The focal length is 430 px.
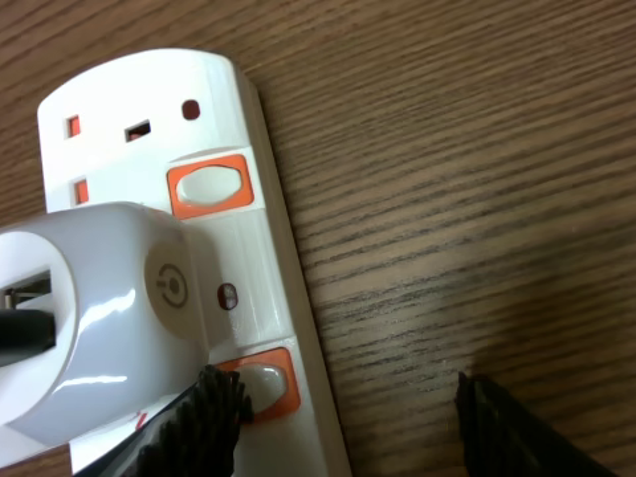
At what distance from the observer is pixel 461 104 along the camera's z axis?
126mm

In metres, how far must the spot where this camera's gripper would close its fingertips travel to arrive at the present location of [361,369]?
0.03

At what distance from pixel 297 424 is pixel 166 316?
0.04 metres

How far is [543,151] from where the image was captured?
0.12 metres

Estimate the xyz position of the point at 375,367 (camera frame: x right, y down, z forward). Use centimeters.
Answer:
(1.6, 3.6, 12.0)

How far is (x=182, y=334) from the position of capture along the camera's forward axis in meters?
0.09

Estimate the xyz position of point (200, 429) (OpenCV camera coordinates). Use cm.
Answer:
(-1.9, 3.1, 7.2)

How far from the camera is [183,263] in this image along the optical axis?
9.8 centimetres

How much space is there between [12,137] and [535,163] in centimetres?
19.7

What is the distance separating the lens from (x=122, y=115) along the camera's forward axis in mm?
131

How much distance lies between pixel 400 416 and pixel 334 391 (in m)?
0.02

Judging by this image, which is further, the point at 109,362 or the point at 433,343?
the point at 433,343

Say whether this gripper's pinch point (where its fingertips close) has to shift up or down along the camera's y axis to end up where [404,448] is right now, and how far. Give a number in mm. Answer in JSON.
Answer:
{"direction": "down", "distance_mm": 22}

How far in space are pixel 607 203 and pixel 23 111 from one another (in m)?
0.21

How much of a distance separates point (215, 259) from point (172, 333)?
30mm

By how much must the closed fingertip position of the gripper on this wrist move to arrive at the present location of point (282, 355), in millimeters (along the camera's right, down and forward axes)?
(-17, -5, 14)

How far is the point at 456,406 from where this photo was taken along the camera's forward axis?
111 millimetres

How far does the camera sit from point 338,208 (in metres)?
0.13

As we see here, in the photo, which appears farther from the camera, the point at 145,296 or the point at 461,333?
the point at 461,333

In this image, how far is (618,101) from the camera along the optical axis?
11.2 centimetres

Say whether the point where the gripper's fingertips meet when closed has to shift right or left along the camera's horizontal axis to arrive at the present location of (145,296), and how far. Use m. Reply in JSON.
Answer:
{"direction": "left", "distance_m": 0.041}

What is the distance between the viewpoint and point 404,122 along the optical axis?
131mm

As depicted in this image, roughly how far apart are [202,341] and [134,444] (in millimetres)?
32

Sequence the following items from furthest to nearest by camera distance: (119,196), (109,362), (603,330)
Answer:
1. (119,196)
2. (603,330)
3. (109,362)

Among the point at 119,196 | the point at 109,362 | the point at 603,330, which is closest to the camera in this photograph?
the point at 109,362

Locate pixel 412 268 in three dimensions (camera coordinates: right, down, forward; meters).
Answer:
(0.027, 0.009, 0.122)
